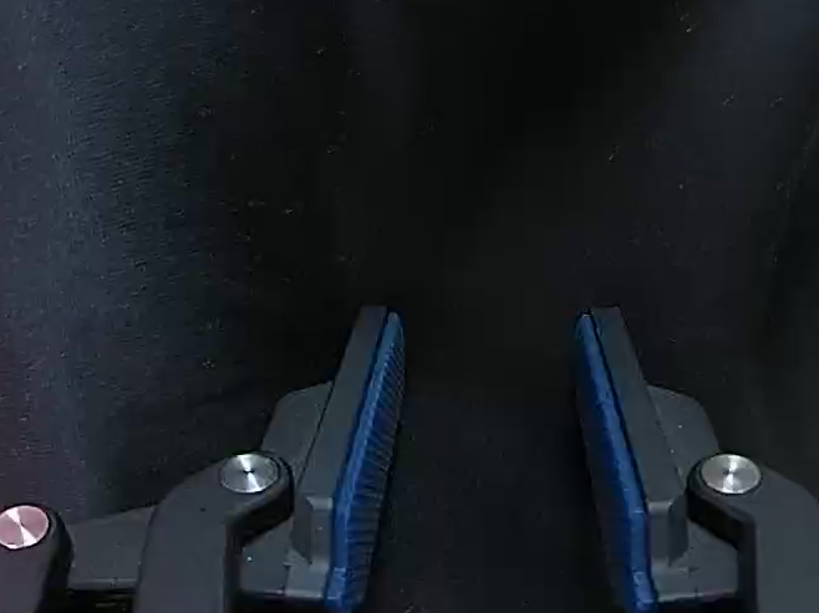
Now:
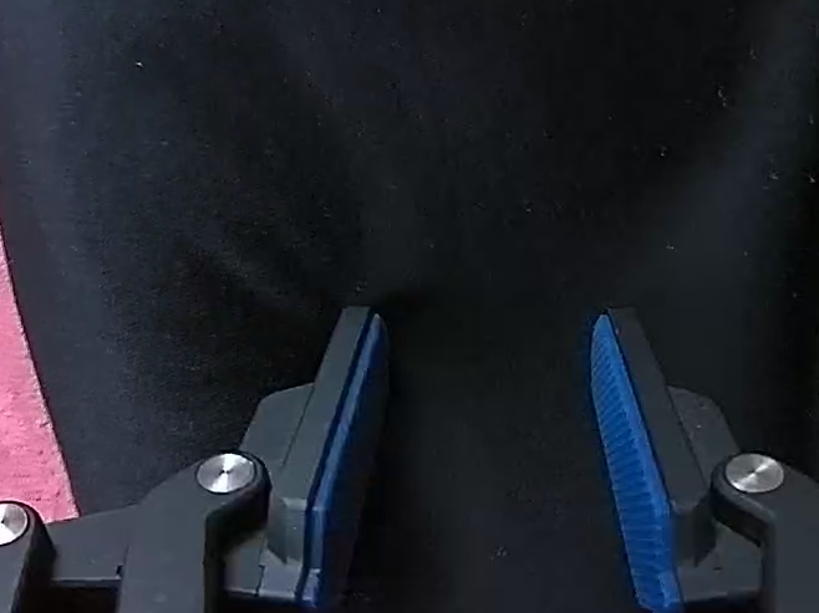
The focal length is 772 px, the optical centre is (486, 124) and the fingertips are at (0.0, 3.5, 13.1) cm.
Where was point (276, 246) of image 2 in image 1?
[273, 82]
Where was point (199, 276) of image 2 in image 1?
[175, 94]
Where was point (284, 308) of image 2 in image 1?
[262, 142]
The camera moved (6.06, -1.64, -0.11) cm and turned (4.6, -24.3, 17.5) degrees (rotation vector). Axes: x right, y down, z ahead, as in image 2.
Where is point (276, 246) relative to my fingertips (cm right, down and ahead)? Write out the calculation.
In image 1: (273, 82)
Lens distortion: small
Corrected for the turn = (273, 82) rotated by (-4.6, 24.3, -17.5) degrees = (608, 159)
Disparity in x = 608 - 276 = 332 px
Pixels from centre = 608 - 486 = 122 px
Depth = (focal length * move right - pixels from centre * move ahead) / disparity = (772 * 6.06 - 122 * (-0.11)) / 332 = (4678.32 - (-13.42)) / 332 = 4691.74 / 332 = 14.1 cm
Right of the camera ≈ -4.0 cm
Down from the camera ≈ 2.3 cm
From the fingertips = (right, down, depth) - fingertips = (-4.0, 2.3, 14.1) - (0.0, 3.5, 13.1) = (-4.0, -1.2, 1.0) cm
Between the fingers? maybe
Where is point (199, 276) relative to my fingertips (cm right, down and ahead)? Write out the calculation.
In image 1: (175, 94)
Lens distortion: large, but it has little effect on this depth
Corrected for the turn = (175, 94) rotated by (-4.6, 24.3, -17.5) degrees = (527, 196)
Disparity in x = 527 - 199 = 328 px
Pixels from centre = 527 - 486 = 41 px
Depth = (focal length * move right - pixels from centre * move ahead) / disparity = (772 * 6.06 - 41 * (-0.11)) / 328 = (4678.32 - (-4.51)) / 328 = 4682.83 / 328 = 14.3 cm
Right of the camera ≈ -5.7 cm
Down from the camera ≈ 3.0 cm
From the fingertips = (right, down, depth) - fingertips = (-5.7, 3.0, 14.3) - (0.0, 3.5, 13.1) = (-5.7, -0.5, 1.2) cm
Between the fingers? no
